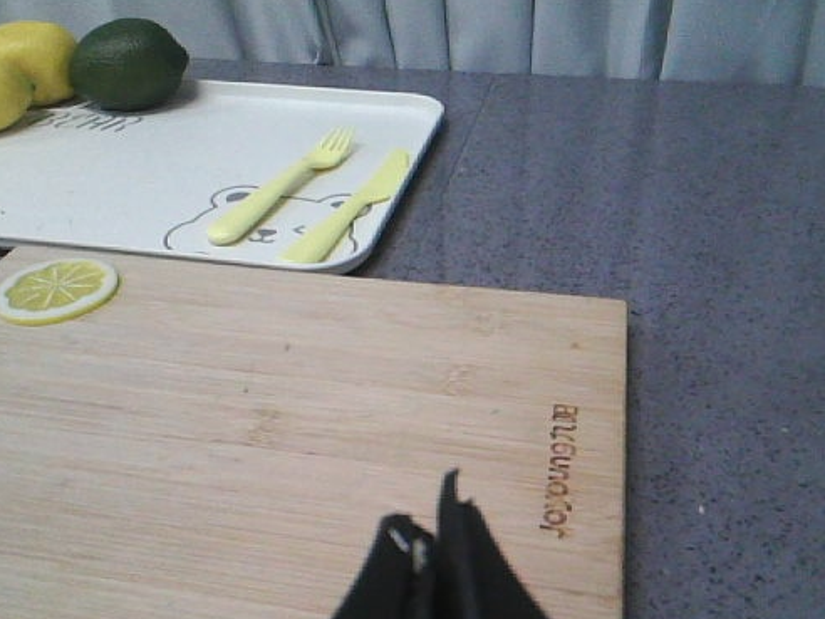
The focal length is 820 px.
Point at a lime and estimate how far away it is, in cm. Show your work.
Position in the image: (129, 64)
Opposite edges: (71, 64), (186, 64)
Size in the image = 186 − 71 = 115 px
True size ≈ 8.4 cm
Depth = focal length × true size ÷ size in the image = 820 × 8.4 ÷ 115 = 59.9 cm
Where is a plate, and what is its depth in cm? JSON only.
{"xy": [81, 175], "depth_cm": 56.1}
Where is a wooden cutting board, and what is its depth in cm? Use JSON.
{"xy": [141, 492], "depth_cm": 30.8}
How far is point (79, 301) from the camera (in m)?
0.40
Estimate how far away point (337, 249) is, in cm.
46.8
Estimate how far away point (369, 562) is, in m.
0.10
